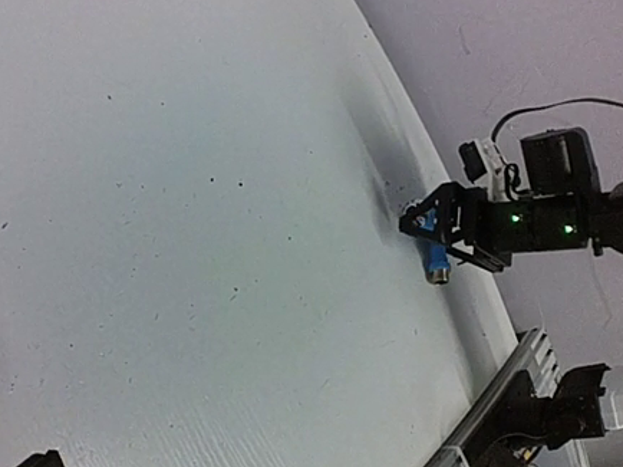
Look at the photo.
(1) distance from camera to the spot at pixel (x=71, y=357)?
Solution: 29.7 cm
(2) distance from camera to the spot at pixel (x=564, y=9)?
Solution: 55.2 cm
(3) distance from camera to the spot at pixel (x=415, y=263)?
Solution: 57.7 cm
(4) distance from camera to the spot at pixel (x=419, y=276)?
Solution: 57.4 cm
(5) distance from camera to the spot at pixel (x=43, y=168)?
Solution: 32.5 cm
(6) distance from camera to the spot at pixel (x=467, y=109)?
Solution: 69.1 cm
